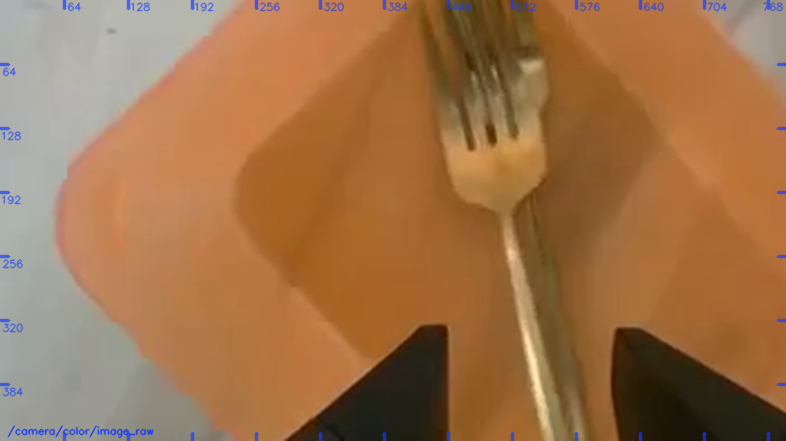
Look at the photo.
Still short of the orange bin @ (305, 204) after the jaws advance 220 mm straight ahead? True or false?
false
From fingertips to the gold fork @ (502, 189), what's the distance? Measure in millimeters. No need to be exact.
about 94 mm
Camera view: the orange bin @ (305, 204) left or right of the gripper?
left
